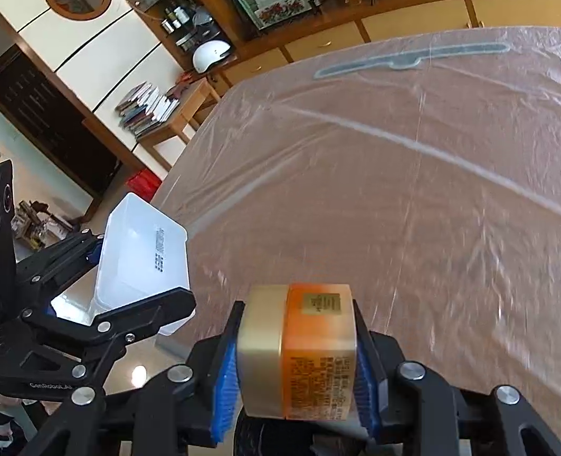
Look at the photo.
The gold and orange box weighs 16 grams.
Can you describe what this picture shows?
A black gripper with blue parts holds a gold and orange box in front of a large brown-covered table, with a white object at the left and wooden furniture in the background.
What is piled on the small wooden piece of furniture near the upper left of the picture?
It is a stack of books or papers.
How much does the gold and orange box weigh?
16 grams
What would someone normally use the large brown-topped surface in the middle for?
It is a table, normally used for putting things on, eating or working.
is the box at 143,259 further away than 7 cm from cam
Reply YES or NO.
YES
